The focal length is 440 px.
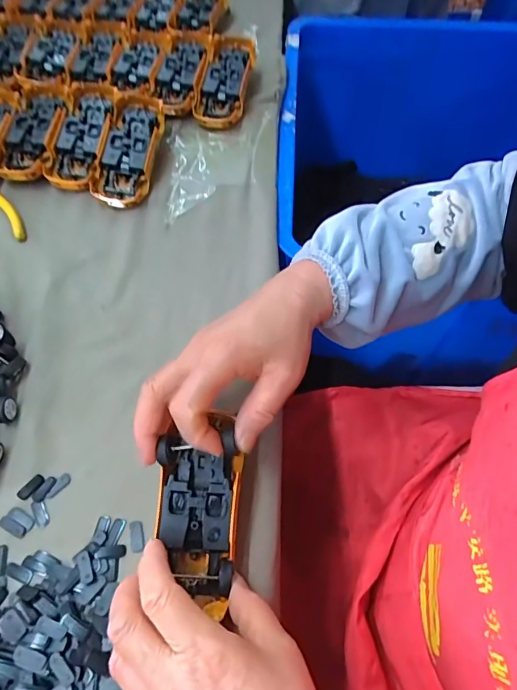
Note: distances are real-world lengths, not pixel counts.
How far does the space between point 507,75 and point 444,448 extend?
30.58 inches

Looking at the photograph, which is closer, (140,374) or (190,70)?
(140,374)

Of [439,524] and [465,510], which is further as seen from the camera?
[439,524]

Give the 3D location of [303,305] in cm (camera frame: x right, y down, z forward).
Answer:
(2.9, -2.5, 28.5)

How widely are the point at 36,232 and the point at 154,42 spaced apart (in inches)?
12.00

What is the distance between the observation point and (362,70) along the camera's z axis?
812mm

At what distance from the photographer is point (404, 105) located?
0.932 m

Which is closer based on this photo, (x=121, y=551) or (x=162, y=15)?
(x=121, y=551)

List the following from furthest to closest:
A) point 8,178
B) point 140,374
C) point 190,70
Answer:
point 190,70 → point 8,178 → point 140,374

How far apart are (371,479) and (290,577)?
0.221 metres

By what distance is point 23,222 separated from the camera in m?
0.438

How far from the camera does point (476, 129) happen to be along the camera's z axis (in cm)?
100.5

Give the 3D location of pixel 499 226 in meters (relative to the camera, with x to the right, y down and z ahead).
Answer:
(0.177, -0.087, 0.326)

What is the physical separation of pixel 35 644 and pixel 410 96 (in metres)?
1.018

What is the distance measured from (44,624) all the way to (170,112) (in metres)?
0.498

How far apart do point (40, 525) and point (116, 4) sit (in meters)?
0.664

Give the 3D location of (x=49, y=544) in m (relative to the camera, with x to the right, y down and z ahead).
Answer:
(-0.142, 0.135, 0.301)

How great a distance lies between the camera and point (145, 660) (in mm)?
215

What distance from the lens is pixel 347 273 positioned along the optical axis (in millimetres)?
302

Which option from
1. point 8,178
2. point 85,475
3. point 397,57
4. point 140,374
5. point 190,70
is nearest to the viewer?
point 85,475

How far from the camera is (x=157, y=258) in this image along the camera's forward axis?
1.394 feet

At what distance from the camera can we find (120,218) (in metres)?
0.446

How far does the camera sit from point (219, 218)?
1.498 ft
